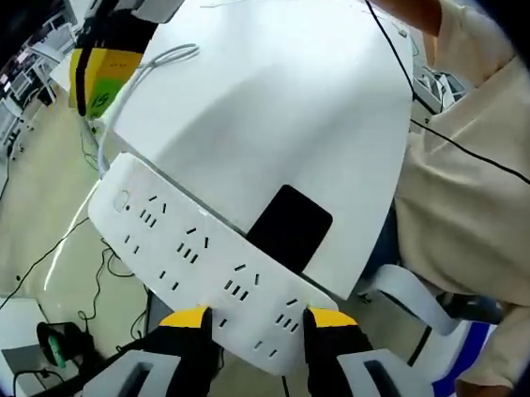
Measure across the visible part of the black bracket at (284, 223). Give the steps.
Real span ≈ 5.0 cm
Endpoints: (265, 210), (317, 247)
Apparent span = √((317 − 265)² + (247 − 210)²) = 64 px
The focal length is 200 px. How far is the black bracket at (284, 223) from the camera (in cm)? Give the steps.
Depth = focal length × real span ÷ apparent span = 200 × 5.0 ÷ 64 = 15.6 cm
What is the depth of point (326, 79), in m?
0.20
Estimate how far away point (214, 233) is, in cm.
13.1
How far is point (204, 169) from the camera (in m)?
0.16
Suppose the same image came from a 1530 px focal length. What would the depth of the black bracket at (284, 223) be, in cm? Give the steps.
Depth = focal length × real span ÷ apparent span = 1530 × 5.0 ÷ 64 = 119.5 cm
